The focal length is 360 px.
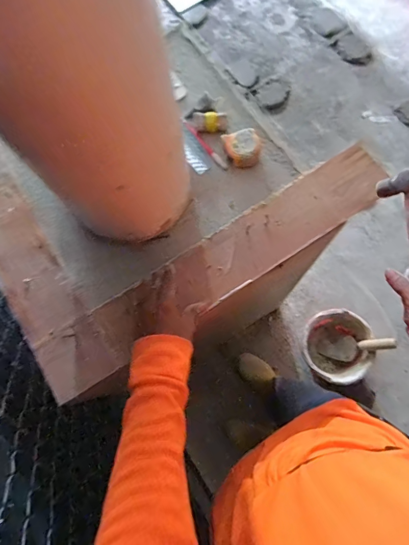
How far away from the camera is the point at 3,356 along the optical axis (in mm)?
743

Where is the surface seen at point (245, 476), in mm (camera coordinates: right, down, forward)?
(64, 322, 570)

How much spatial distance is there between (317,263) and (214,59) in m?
1.054

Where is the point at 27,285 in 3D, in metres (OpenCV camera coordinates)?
(-0.300, 0.023, 0.613)

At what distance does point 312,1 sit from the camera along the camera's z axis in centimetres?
168.2

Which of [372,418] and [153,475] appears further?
[372,418]

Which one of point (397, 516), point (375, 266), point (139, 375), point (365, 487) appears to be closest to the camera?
point (397, 516)

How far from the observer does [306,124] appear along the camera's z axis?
1585mm

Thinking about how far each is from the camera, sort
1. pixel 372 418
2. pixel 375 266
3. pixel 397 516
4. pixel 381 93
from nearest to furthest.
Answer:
1. pixel 397 516
2. pixel 372 418
3. pixel 375 266
4. pixel 381 93

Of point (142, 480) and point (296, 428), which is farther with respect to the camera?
point (296, 428)

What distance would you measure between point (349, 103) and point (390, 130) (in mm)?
212

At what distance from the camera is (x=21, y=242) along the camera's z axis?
24.98 inches

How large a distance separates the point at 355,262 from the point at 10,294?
122.1 centimetres

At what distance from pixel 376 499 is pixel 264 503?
120mm

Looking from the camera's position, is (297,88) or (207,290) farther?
(297,88)

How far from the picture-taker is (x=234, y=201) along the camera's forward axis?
2.099ft

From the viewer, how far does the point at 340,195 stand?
1.996ft

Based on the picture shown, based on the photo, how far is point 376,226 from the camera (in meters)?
1.448

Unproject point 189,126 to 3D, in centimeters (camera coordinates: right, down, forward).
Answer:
(-2.8, -27.0, 66.7)

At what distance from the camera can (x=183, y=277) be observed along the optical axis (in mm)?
591

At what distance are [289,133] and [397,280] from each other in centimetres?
124.7

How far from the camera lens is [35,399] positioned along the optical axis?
29.77 inches

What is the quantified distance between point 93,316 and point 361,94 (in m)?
1.553
